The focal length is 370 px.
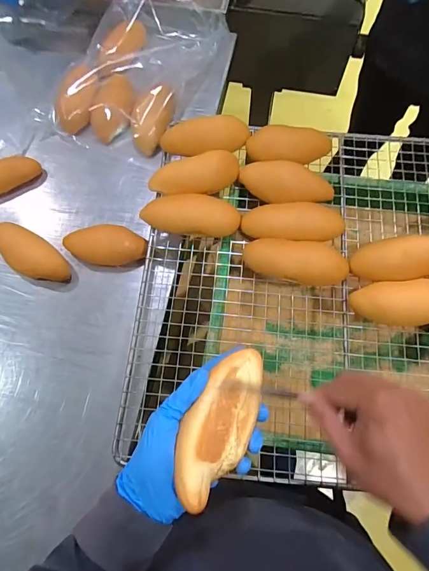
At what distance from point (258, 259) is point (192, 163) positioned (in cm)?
17.7

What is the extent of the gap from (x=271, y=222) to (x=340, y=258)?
10.9 cm

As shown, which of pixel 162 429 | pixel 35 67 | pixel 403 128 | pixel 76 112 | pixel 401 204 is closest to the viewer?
pixel 162 429

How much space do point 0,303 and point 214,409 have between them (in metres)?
0.44

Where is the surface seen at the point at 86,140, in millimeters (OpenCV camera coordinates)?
(-236, -268, 680)

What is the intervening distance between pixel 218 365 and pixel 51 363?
322 millimetres

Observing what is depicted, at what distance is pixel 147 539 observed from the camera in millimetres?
319

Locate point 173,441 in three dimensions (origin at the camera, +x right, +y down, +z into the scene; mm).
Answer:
(-36, 136, 321)

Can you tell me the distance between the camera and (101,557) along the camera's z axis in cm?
30.7

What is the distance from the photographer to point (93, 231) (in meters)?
0.59

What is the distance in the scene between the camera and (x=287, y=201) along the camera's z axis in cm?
55.4

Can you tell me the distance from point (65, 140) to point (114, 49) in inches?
8.39

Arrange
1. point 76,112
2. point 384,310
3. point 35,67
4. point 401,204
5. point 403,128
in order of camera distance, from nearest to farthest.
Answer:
point 384,310 < point 401,204 < point 76,112 < point 35,67 < point 403,128

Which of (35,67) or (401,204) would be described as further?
(35,67)

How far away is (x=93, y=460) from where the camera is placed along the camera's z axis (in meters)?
0.51

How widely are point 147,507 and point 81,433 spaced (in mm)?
253

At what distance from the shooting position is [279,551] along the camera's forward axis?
0.33m

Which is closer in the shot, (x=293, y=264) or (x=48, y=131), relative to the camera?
(x=293, y=264)

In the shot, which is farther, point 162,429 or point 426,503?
point 162,429

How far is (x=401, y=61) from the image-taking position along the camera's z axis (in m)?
0.84

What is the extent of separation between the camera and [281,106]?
5.020 feet

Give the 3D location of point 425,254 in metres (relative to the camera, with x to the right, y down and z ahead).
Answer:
(0.295, -0.043, 0.516)

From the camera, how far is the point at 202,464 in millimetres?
309
